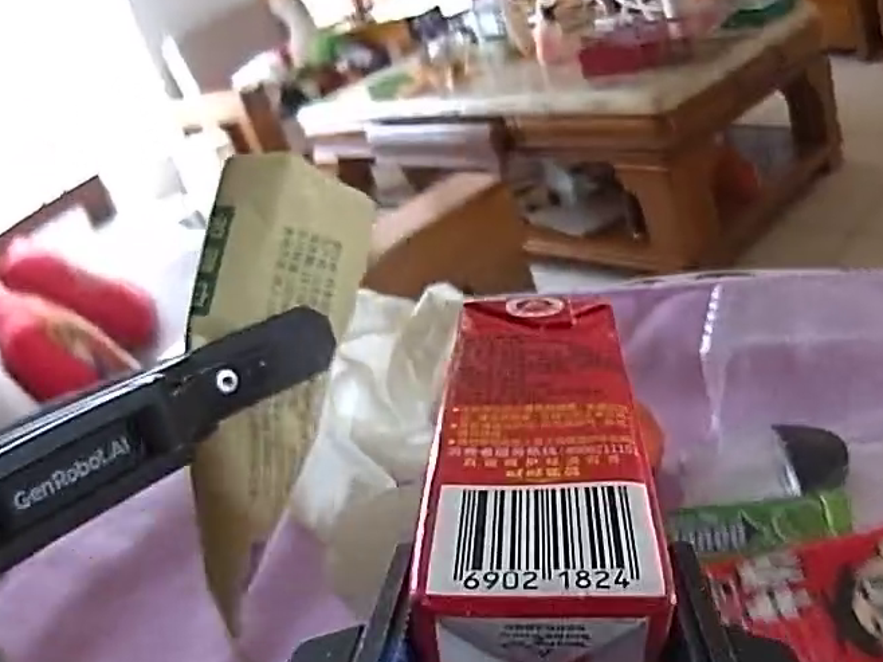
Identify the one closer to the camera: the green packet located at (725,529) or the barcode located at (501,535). When the green packet located at (725,529) and the barcode located at (501,535) are compared by distance to the camera, the closer is the barcode.
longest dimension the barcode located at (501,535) At its longest, the barcode located at (501,535) measures roughly 3.0 centimeters.
